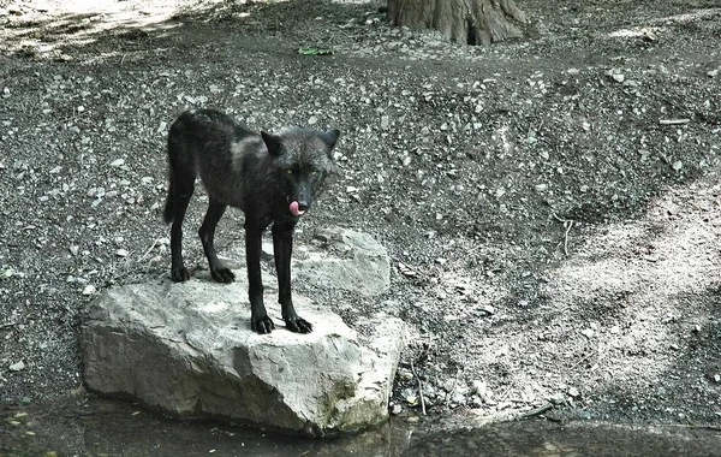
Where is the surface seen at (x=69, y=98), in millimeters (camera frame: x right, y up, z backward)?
(-3155, 1412, -10484)

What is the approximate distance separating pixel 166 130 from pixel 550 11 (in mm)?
5469

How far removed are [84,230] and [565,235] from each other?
4.42 meters

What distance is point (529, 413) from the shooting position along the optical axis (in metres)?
7.06

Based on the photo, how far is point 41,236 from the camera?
8750mm

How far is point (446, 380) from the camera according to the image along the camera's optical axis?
743 centimetres

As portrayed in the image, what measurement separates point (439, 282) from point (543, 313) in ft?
3.11

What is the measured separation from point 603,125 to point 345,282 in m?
3.66

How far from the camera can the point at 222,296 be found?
7363mm

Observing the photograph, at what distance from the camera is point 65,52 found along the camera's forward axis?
1151 cm

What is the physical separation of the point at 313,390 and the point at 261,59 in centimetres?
553

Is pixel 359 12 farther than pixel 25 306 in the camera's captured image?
Yes

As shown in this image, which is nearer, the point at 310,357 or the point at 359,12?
the point at 310,357

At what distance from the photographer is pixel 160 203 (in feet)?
30.2

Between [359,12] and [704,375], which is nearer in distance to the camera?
[704,375]

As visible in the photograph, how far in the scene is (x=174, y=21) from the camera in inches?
496

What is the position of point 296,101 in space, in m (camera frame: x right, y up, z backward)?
(-0.69, 1.36, -10.42)

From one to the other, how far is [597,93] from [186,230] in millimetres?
4657

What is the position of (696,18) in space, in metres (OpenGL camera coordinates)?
(4.14, 2.59, -11.95)

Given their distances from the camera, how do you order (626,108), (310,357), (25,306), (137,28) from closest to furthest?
(310,357), (25,306), (626,108), (137,28)

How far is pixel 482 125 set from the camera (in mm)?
10141

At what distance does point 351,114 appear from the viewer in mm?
10281

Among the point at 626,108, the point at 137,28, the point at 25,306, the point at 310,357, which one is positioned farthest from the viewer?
the point at 137,28
